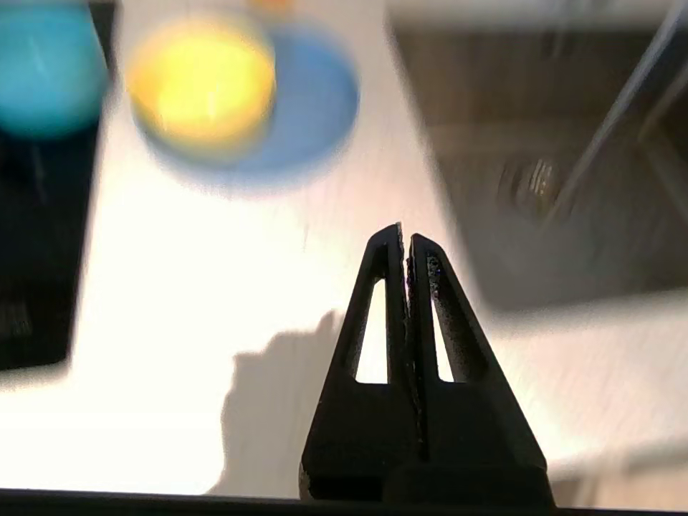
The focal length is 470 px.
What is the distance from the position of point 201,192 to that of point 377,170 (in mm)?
147

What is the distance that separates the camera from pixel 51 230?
0.348 meters

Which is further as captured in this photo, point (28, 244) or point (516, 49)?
point (516, 49)

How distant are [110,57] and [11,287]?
246mm

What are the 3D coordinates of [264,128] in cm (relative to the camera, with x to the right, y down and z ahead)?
(-6.8, -11.2, 40.3)

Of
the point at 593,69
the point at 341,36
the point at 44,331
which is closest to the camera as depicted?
the point at 44,331

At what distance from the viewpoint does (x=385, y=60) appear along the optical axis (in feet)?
1.545

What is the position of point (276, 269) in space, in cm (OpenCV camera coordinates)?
(-4.9, 0.9, 34.5)

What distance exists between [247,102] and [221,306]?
0.195 metres

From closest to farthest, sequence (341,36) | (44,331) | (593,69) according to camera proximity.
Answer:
(44,331) < (341,36) < (593,69)

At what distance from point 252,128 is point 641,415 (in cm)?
36.2

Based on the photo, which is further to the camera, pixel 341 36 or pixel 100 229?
pixel 341 36

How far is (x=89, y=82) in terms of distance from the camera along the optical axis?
38.3cm

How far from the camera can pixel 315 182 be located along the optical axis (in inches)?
15.26

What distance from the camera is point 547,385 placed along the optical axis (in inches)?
12.30

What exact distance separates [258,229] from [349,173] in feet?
0.305

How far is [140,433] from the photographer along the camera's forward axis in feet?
0.927

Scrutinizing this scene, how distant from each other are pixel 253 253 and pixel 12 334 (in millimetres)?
166

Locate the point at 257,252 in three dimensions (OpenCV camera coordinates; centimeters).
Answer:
(-6.4, -0.4, 35.1)

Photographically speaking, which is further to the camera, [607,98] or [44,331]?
[607,98]

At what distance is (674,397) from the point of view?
31.7cm

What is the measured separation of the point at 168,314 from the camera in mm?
322

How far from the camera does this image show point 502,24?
582mm
